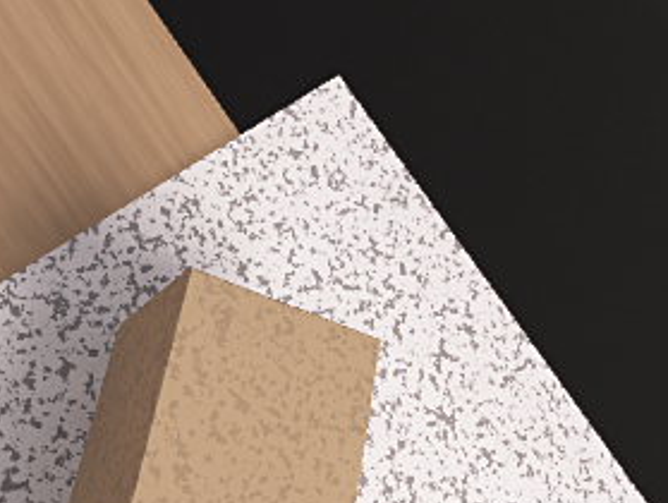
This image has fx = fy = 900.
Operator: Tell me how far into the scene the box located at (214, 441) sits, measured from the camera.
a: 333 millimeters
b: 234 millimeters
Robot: a
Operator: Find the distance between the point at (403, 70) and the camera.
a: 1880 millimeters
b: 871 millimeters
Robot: b
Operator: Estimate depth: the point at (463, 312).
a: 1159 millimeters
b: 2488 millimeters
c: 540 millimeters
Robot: c
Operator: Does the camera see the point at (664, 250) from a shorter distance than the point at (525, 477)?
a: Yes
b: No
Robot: b
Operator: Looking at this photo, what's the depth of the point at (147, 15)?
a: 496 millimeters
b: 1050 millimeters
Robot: a
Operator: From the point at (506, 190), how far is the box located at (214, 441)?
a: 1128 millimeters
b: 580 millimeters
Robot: b
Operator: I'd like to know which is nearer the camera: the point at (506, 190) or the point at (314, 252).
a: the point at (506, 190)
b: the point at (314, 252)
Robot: b
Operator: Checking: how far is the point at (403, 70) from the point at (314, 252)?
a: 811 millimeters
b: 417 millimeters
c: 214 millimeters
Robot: b
